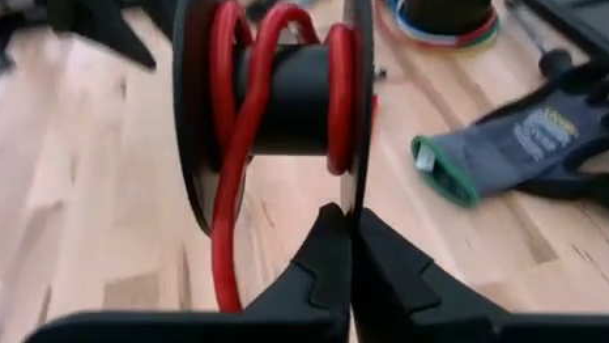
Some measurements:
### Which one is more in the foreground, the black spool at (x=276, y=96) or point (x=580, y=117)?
The black spool at (x=276, y=96) is closer.

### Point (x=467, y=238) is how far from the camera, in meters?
That's 0.340 m.

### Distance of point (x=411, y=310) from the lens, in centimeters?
It's 6.1 cm away.

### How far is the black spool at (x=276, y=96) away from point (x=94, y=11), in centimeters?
It comes to 23.2 cm.

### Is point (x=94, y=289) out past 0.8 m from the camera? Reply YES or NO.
NO

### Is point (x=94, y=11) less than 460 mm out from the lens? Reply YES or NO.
YES

